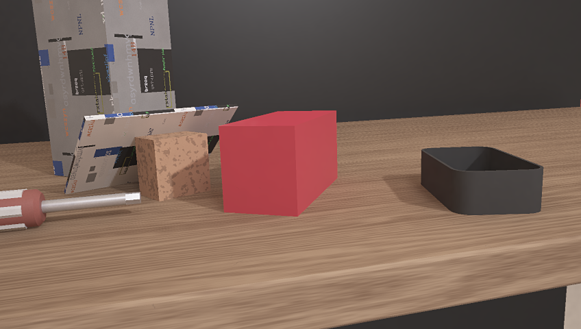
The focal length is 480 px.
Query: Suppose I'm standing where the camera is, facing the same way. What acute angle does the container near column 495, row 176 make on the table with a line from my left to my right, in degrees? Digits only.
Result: 89
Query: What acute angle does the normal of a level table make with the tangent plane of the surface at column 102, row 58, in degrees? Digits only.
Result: 0
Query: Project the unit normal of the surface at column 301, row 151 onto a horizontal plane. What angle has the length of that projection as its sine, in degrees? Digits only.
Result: 90
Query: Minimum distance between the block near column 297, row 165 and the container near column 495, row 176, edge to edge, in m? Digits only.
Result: 0.075
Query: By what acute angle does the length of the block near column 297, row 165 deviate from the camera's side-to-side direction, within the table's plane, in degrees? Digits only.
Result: 72
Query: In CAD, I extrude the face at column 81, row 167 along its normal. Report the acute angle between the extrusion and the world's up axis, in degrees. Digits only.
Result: 43
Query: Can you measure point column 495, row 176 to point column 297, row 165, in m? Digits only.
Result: 0.129
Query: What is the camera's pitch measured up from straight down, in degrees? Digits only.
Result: 79
